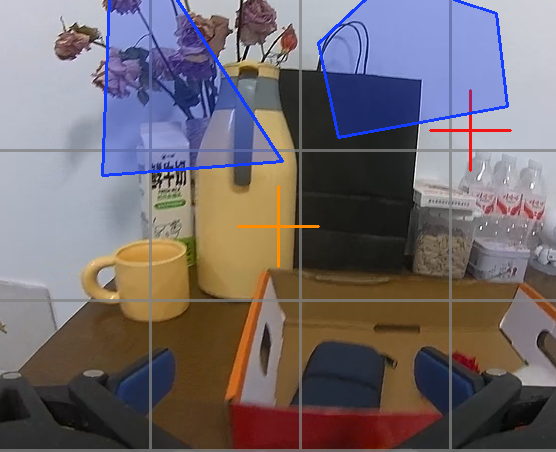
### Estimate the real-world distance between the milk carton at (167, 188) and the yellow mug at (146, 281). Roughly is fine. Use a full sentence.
The actual distance between the milk carton at (167, 188) and the yellow mug at (146, 281) is close to 189 mm.

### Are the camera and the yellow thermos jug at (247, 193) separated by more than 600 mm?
no

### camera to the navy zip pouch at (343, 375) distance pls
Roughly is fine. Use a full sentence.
The navy zip pouch at (343, 375) appears at a camera distance of 300 mm.

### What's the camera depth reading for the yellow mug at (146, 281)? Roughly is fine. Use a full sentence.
The yellow mug at (146, 281) lies at roughly 421 mm from the camera.

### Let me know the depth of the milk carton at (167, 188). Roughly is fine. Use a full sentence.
The estimated depth of the milk carton at (167, 188) from the camera is 564 mm.

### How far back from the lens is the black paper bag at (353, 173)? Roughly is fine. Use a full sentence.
The depth of the black paper bag at (353, 173) is 594 mm.

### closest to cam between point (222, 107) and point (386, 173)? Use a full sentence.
Between point (222, 107) and point (386, 173), the one closer to the camera is point (222, 107).

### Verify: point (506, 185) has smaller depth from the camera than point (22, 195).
yes

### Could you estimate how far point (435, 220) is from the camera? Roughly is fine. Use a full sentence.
The estimated depth of point (435, 220) from the camera is 582 mm.

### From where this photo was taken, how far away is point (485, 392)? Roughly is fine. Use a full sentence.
The range from the camera to point (485, 392) is 76 mm.

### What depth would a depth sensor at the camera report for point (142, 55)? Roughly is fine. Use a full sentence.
The estimated depth of point (142, 55) from the camera is 553 mm.

